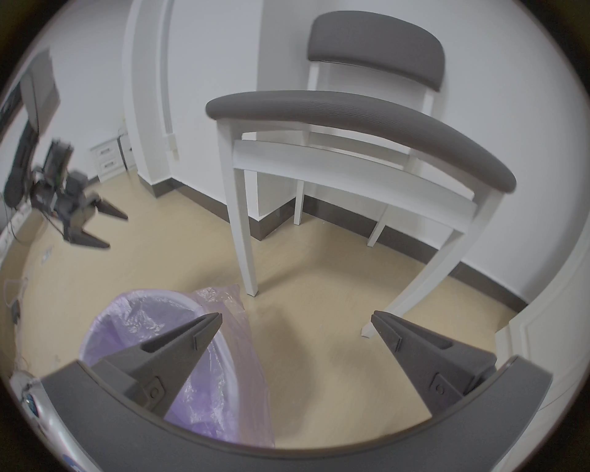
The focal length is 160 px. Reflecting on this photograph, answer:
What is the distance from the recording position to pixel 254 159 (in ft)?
0.604

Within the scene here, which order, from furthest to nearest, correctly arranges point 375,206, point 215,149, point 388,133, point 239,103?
point 375,206, point 215,149, point 239,103, point 388,133

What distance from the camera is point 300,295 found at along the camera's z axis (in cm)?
44.3

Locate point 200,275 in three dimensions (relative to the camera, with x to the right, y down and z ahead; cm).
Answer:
(-30.0, 12.5, 45.2)

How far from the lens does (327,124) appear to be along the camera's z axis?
11.7 cm

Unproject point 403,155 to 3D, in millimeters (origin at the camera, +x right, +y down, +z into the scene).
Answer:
(321, -240, 381)

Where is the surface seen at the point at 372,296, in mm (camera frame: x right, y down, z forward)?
(245, 188, 452)

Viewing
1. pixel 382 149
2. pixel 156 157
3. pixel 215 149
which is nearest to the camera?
pixel 382 149

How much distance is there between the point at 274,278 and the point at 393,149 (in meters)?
0.529

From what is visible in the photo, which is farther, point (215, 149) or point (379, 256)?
point (379, 256)

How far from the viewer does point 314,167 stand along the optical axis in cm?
16.6

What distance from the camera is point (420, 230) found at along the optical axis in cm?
51.7

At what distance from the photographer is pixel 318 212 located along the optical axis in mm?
732

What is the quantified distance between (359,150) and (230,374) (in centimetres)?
55.9

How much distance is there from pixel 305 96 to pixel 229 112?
81 mm

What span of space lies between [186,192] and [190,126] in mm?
404

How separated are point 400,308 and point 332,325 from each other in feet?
0.631

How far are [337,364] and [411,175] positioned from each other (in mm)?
402

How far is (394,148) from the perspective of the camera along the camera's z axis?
0.380 meters

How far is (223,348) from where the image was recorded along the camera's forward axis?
12.8 centimetres

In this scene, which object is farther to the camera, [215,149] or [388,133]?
[215,149]

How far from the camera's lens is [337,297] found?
444 millimetres

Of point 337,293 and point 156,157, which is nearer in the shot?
point 337,293
